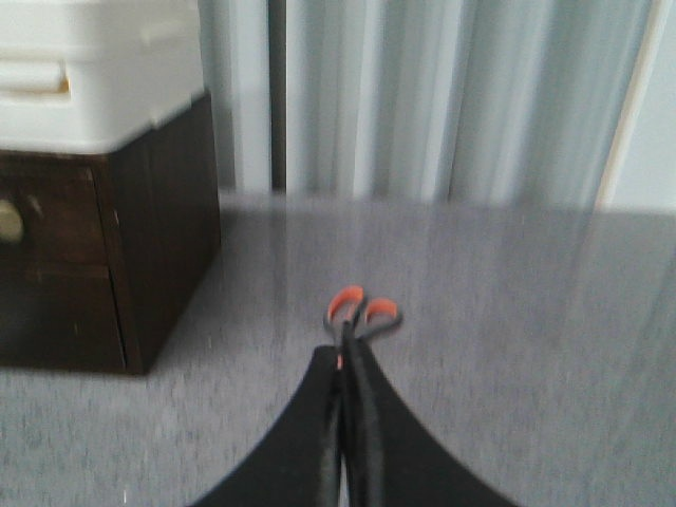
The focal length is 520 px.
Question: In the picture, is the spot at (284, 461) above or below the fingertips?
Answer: Below.

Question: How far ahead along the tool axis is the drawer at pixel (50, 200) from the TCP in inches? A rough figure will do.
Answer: Approximately 10 in.

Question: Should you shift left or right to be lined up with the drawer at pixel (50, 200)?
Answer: Left.

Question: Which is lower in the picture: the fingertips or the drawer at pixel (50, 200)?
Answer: The fingertips.

